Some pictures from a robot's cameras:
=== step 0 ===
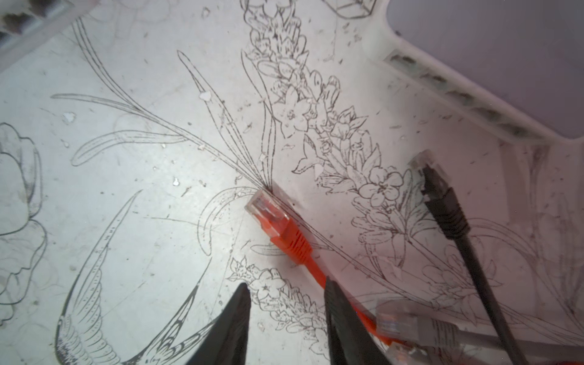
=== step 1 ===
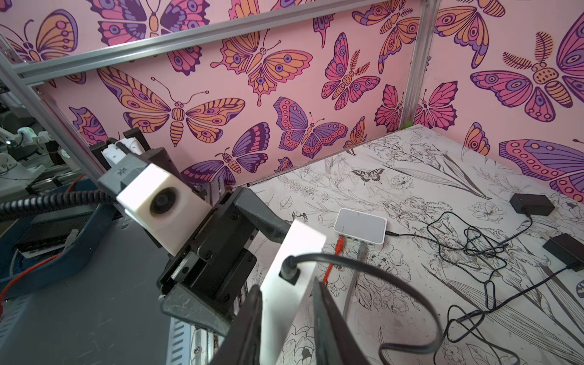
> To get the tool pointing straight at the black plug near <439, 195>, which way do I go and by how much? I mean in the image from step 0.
Right: 8 centimetres; up: 3 centimetres.
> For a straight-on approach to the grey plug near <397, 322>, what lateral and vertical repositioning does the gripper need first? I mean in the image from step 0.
Right: 7 centimetres; down: 4 centimetres.
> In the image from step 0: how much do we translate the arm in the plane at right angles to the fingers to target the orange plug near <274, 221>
Left: 0 centimetres; up: 2 centimetres.
